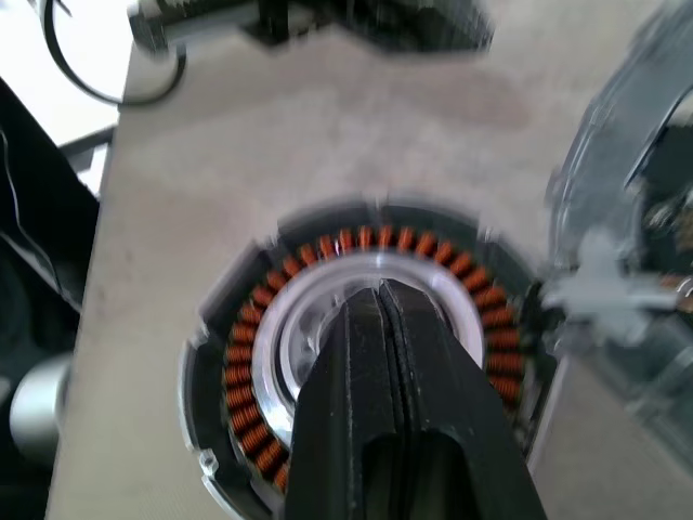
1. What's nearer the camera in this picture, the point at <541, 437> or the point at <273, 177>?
the point at <541, 437>
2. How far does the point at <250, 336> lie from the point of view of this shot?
11.8 centimetres
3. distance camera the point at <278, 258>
12.8 centimetres
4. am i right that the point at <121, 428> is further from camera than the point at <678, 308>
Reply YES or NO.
YES
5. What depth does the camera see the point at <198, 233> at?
17.1 centimetres
